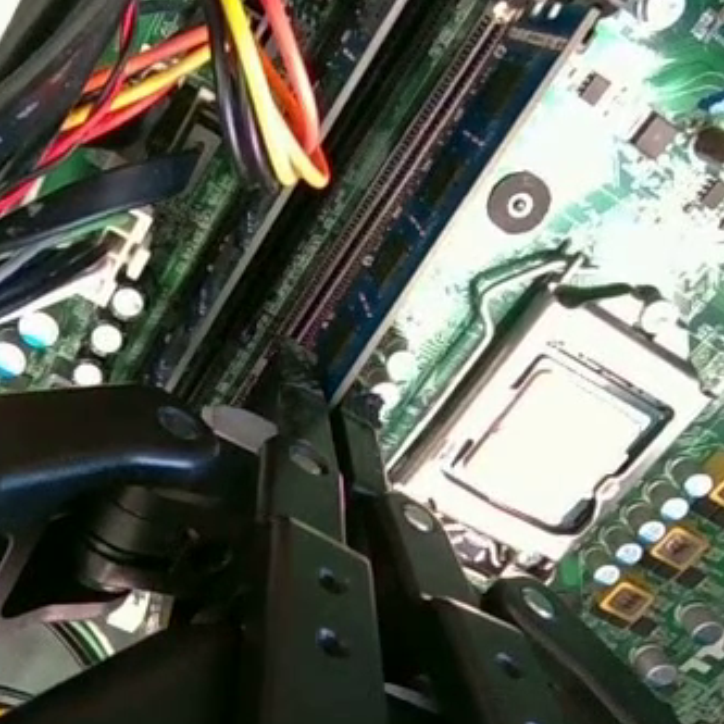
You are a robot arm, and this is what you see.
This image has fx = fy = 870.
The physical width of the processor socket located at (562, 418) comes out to 5.5 centimetres.
